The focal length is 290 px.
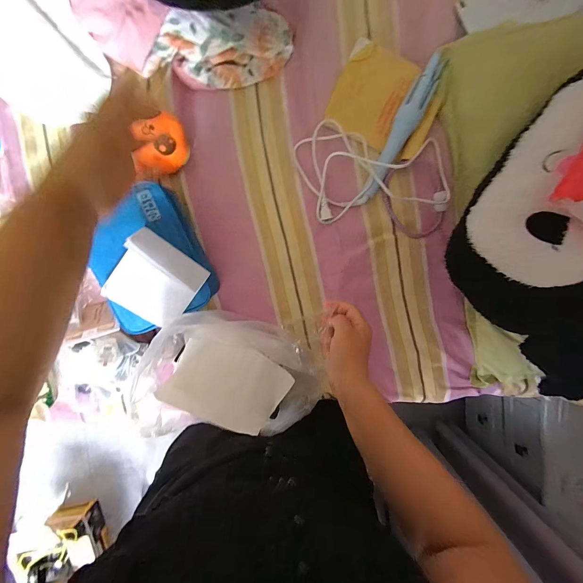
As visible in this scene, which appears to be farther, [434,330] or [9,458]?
[434,330]

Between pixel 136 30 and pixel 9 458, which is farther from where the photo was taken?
pixel 136 30

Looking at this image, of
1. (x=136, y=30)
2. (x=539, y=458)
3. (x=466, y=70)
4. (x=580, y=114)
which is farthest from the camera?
(x=539, y=458)

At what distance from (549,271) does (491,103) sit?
0.358 metres

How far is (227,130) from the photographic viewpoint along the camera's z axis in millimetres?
641

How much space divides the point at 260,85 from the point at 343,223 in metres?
0.347

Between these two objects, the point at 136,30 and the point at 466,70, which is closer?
the point at 136,30

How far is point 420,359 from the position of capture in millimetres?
685

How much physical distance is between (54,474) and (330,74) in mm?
1920

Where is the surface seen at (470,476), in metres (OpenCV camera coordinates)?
(0.575, 0.596, 0.941)

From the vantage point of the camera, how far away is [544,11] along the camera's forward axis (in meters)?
0.564

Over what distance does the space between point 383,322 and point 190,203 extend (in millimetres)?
519

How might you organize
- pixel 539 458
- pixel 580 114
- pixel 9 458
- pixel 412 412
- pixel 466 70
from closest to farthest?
pixel 9 458 → pixel 580 114 → pixel 466 70 → pixel 539 458 → pixel 412 412

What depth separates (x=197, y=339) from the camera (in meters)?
0.582

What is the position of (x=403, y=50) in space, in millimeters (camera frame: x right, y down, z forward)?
(239, -517, 626)

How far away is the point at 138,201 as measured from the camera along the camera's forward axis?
0.544 m

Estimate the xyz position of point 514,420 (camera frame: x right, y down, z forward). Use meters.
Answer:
(0.666, 0.386, 0.871)

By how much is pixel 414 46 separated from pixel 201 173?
0.535m

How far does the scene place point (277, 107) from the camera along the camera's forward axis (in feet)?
2.077

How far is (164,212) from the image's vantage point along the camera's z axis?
566 millimetres

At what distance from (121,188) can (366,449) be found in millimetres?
386

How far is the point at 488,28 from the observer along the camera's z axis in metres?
0.588

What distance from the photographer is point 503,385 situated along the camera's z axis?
0.694m
